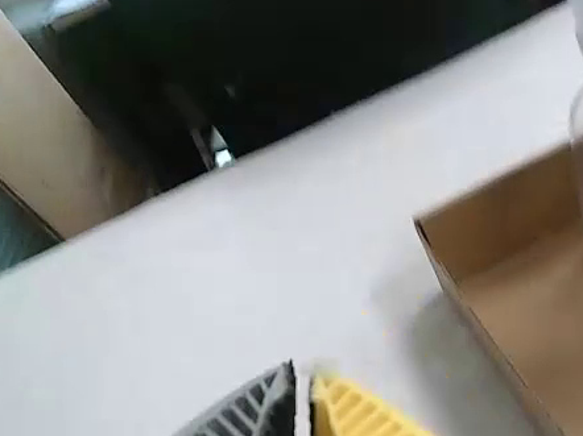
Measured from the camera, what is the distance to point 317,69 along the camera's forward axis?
719 mm

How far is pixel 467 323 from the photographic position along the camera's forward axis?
29.5cm

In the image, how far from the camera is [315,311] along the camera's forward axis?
36.6cm

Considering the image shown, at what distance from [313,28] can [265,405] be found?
61.8 centimetres

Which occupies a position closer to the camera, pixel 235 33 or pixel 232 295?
pixel 232 295

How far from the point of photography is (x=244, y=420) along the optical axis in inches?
4.28

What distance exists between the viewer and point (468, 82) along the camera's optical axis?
47.4cm

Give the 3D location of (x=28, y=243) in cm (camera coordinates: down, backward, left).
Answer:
(5.5, -130.8, 55.1)

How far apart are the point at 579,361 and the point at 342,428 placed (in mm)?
205

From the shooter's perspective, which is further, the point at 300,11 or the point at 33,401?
the point at 300,11

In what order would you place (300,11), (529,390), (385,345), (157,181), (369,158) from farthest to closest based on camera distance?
(157,181), (300,11), (369,158), (385,345), (529,390)

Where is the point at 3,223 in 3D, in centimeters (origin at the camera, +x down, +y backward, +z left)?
(1.3, -126.8, 58.2)

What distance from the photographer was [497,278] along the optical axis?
1.061 feet

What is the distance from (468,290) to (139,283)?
0.898 ft

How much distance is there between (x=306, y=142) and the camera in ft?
1.727

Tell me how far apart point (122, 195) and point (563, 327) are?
157.5 cm

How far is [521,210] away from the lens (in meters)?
0.317

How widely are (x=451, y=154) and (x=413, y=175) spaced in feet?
0.100

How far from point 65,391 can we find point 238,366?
139 millimetres

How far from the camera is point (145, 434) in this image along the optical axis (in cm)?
35.5

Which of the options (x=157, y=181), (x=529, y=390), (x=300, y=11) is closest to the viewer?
(x=529, y=390)

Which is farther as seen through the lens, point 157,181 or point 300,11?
point 157,181

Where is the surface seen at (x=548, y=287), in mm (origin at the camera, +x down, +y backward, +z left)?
(37, -305, -136)
